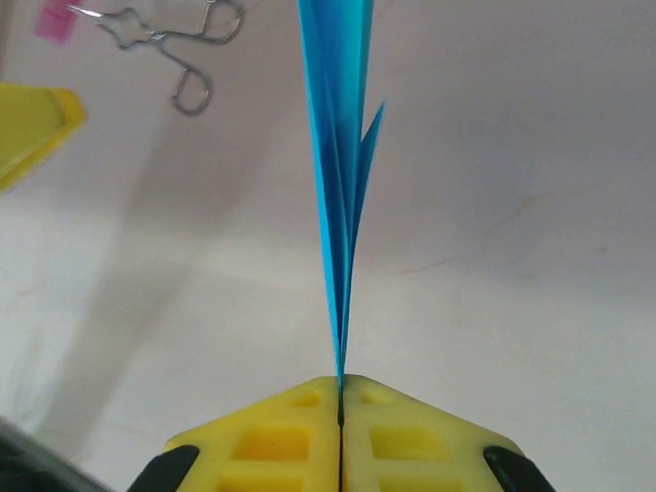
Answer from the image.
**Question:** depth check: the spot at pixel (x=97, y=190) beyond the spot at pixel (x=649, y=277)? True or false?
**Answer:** true

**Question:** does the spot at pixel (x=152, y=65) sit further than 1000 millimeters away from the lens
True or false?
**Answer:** false

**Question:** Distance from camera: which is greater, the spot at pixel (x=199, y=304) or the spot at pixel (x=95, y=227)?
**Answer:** spot at pixel (x=95, y=227)

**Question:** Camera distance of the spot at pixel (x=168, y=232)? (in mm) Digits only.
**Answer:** 385

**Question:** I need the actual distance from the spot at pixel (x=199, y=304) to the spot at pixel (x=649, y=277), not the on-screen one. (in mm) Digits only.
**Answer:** 297

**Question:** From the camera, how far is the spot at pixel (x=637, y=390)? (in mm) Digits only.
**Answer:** 201

